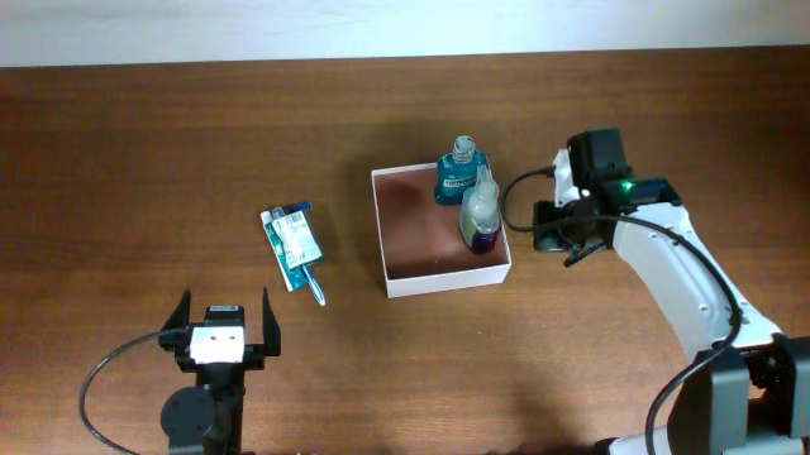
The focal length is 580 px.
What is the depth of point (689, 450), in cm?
46.9
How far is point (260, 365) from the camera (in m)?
0.74
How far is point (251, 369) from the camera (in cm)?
74.8
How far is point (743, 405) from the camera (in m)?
0.43
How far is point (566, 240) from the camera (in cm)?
75.9
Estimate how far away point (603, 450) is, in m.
0.70
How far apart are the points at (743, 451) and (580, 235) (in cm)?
32.1
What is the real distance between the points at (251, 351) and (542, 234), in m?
0.40
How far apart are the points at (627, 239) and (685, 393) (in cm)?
16.6
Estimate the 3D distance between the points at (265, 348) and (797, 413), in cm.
56.7
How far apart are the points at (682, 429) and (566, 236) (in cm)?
31.6
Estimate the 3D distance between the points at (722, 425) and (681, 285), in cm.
11.9
